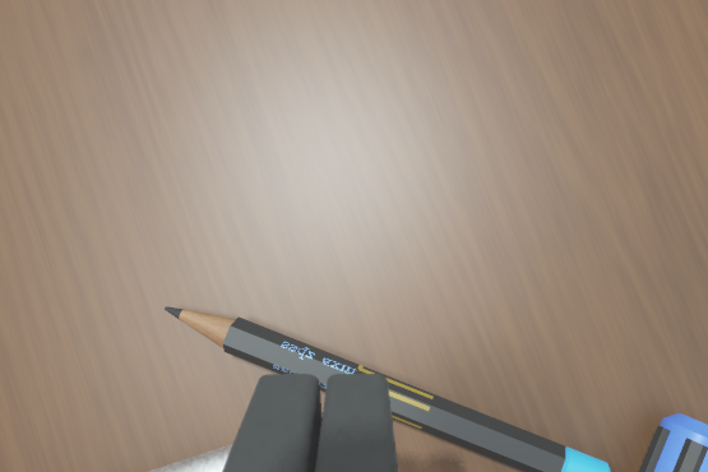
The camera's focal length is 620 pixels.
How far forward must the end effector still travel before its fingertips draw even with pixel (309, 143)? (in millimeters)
approximately 99 millimeters
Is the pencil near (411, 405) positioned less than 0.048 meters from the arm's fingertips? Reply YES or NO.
NO
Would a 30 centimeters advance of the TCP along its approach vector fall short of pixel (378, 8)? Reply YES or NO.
NO
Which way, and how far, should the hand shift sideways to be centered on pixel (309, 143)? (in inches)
left 0.5 inches
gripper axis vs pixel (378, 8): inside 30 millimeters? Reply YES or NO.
NO
